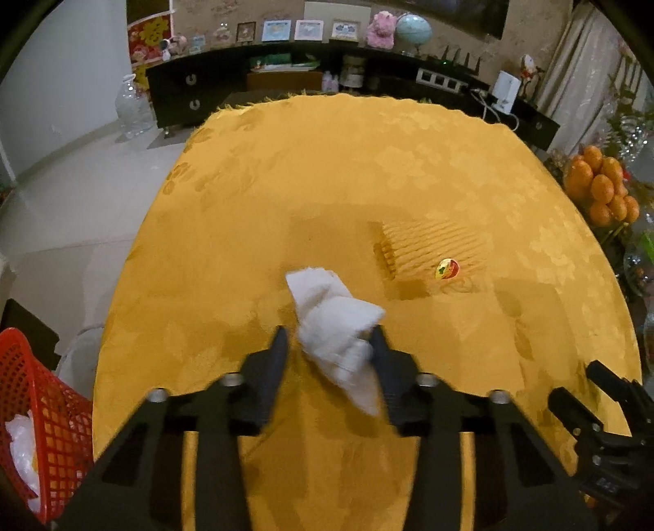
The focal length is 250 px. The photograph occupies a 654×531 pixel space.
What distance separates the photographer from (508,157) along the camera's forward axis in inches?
12.82

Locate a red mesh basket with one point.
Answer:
(36, 408)

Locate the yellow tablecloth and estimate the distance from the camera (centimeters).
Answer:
(327, 171), 21.9 centimeters

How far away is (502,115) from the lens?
91.3 cm

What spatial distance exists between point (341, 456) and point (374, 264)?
0.12 meters

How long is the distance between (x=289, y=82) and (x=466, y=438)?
1.31 m

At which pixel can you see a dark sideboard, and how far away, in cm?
(221, 73), 80.8 cm

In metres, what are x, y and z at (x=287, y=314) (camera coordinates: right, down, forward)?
(-0.023, 0.024, 0.139)

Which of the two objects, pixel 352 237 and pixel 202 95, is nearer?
pixel 352 237

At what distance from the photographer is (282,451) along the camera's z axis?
0.10 meters

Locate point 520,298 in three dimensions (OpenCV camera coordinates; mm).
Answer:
(156, 21, 161)

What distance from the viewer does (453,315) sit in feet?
0.49

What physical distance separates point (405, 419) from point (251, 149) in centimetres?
26.3

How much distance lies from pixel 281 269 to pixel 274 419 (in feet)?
0.29

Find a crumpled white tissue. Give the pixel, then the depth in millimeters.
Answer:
[331,310], 125 millimeters

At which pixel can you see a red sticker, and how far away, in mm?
(449, 269), 151 mm

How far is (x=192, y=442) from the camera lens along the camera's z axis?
9.2cm

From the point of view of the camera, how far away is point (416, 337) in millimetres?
138

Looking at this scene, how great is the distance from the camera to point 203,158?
8.76 inches

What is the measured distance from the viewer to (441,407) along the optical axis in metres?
0.06

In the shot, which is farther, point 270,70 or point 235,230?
point 270,70

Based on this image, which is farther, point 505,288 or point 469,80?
point 469,80
